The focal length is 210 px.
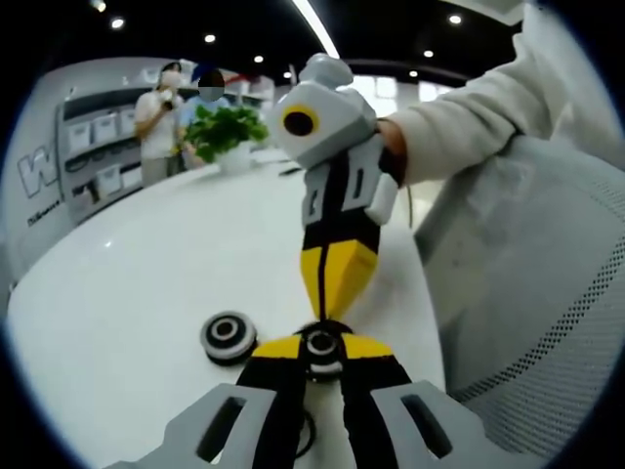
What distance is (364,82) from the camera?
3.876 m

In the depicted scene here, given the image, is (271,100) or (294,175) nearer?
(294,175)

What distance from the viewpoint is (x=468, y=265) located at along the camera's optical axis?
190 millimetres

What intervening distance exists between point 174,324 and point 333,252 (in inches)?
6.25

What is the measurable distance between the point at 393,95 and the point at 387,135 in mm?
5350

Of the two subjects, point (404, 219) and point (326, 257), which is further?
point (404, 219)

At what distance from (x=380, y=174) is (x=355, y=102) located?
2.36 inches

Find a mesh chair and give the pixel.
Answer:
(527, 283)

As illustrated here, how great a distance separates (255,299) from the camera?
0.182 meters

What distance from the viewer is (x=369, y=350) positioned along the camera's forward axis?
85 millimetres

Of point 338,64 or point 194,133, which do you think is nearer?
point 338,64

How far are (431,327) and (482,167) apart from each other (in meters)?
0.206

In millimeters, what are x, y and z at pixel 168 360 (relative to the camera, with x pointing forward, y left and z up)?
(113, 119, -95)

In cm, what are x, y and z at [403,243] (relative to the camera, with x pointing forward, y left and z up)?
(26.2, -11.6, -0.4)

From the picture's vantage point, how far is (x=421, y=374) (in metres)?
0.109

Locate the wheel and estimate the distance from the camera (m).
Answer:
[322, 344], 0.120 m

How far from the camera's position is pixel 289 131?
0.465 feet

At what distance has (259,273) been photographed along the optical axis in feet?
0.711

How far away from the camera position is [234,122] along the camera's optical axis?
2.077ft
